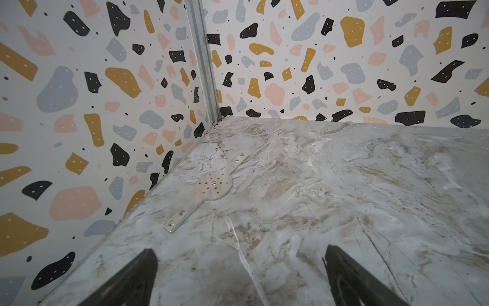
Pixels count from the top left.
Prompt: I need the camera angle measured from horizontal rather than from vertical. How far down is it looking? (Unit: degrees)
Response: Approximately 34°

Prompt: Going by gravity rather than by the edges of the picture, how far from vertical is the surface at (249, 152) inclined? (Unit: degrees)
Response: Approximately 90°

